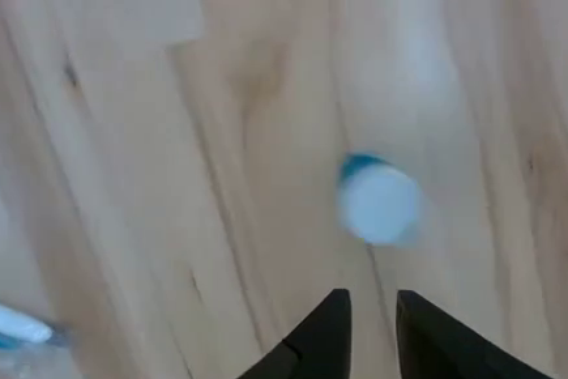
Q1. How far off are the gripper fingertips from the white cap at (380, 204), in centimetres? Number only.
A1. 2.9

